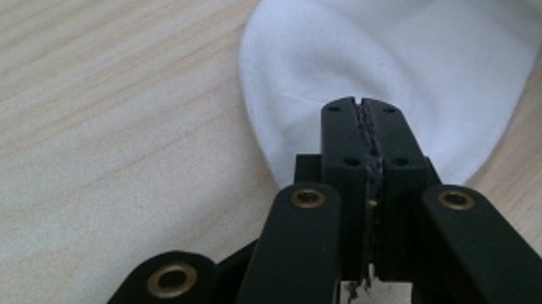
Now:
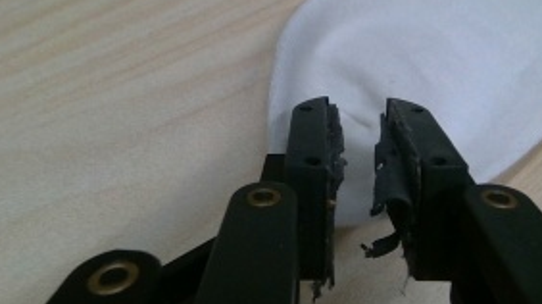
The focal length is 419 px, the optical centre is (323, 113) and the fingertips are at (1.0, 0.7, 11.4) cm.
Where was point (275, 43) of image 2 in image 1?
[237, 67]
